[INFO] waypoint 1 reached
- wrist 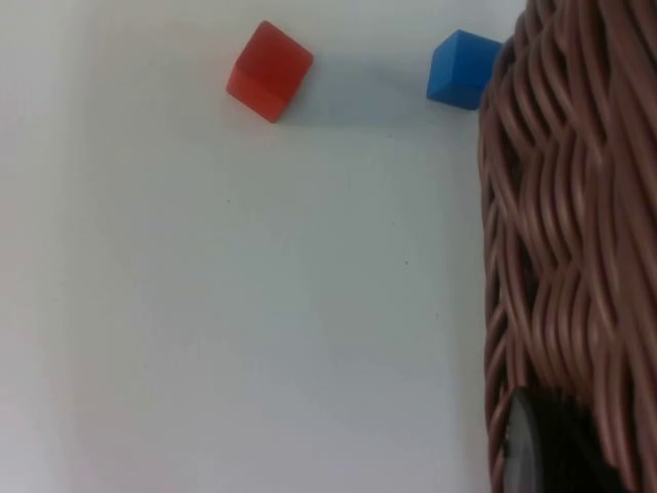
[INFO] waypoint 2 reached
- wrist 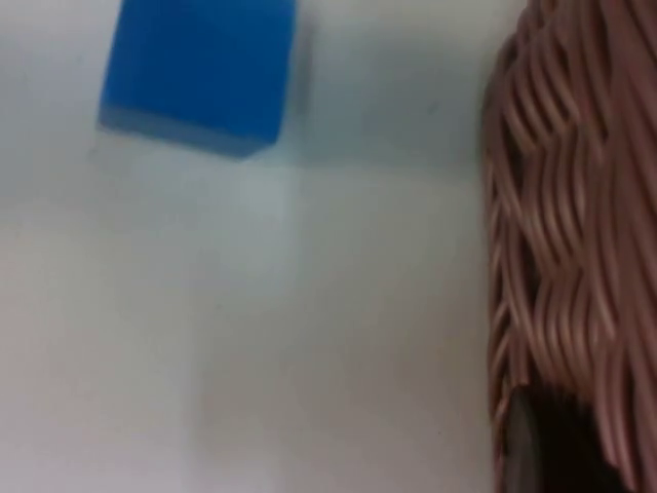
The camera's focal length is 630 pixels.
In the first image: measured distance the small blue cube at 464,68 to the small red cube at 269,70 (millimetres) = 104
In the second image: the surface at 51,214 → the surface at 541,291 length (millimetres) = 95
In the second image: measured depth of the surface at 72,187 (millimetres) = 124
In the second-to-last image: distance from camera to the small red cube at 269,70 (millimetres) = 292
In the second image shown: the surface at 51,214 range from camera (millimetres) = 123
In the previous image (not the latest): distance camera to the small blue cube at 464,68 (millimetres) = 327
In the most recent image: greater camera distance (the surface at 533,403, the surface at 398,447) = surface at 398,447
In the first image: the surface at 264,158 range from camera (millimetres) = 316
